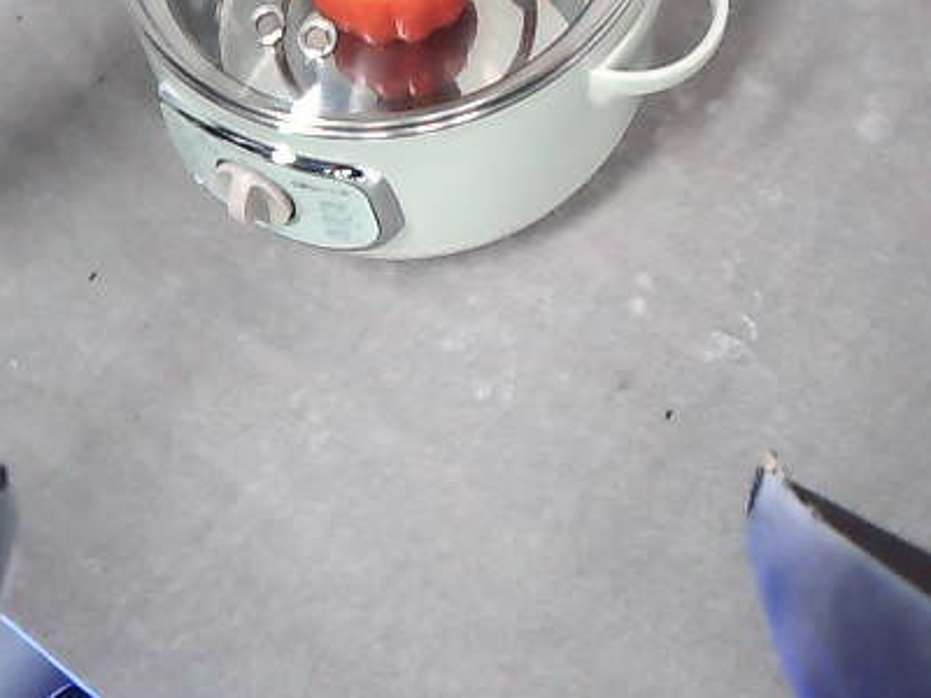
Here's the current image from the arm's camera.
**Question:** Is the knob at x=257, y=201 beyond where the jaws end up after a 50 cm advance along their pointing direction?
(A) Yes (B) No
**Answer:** (B) No

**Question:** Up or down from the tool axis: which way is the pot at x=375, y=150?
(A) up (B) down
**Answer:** (B) down

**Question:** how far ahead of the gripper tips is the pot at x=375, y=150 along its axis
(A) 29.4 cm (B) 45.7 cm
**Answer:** (A) 29.4 cm

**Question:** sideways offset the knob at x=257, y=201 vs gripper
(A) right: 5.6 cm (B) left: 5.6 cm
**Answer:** (B) left: 5.6 cm

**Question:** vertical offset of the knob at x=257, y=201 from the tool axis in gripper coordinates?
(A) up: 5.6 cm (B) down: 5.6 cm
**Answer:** (B) down: 5.6 cm

